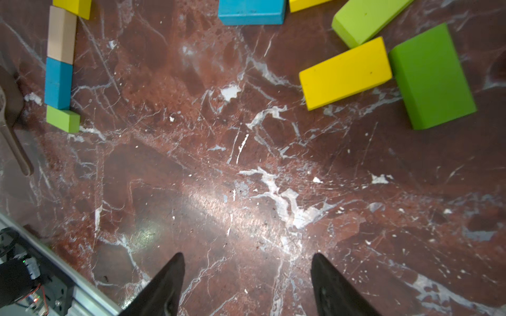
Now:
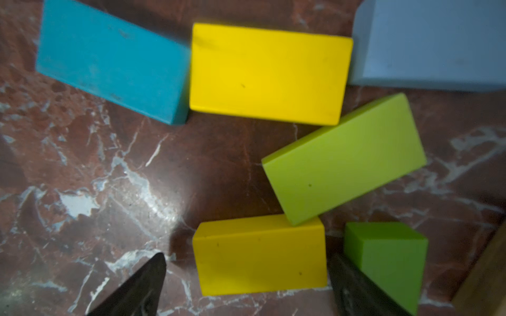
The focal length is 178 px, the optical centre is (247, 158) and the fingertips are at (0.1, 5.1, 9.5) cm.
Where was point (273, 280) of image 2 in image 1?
[354, 84]
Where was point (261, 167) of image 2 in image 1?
[331, 30]
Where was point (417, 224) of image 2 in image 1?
[460, 25]
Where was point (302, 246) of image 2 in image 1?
[369, 54]
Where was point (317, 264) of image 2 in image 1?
[382, 62]
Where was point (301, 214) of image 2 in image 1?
[364, 34]
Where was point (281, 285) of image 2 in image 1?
[359, 86]
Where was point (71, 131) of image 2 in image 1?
[225, 52]
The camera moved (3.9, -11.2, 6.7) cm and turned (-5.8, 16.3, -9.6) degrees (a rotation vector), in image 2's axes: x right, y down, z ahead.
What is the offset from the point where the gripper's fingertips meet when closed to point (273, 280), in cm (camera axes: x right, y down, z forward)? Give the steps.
Same point in image 1: (354, 84)
Lens distortion: small, but non-square pixels can throw off triangulation
Depth by eye ~ 8.5 cm
Right of the camera ~ 1.3 cm
Down from the camera ~ 5.4 cm
Offset = (right, down, depth) - fingertips = (1.3, 5.4, 8.5) - (0.1, 5.1, 9.5) = (1.2, 0.3, -1.0) cm
If I closed now, would that point be between the fingertips? yes
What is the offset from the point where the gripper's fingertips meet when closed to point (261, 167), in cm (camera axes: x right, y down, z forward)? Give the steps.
Same point in image 1: (331, 30)
Lens distortion: small, but non-square pixels can throw off triangulation
Depth by eye ~ 9.1 cm
Right of the camera = (x - centre x) * depth / focal length = (261 - 247) * 9.1 / 178 = 0.7 cm
Down from the camera = (y - centre y) * depth / focal length = (167 - 158) * 9.1 / 178 = 0.5 cm
Offset = (right, down, depth) - fingertips = (0.7, 0.5, 9.1) - (0.1, 5.1, 9.5) = (0.6, -4.6, -0.4) cm
If I closed now, would that point be between the fingertips? no
